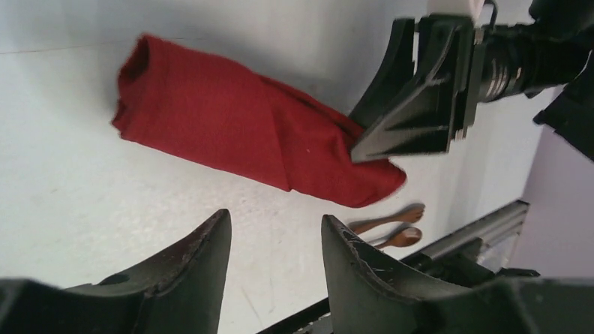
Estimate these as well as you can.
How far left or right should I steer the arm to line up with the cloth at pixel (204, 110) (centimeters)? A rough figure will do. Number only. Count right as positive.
-5
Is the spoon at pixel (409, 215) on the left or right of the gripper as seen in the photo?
right
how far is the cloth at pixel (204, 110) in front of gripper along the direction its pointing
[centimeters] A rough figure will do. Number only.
9
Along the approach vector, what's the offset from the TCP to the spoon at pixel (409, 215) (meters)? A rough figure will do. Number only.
0.18
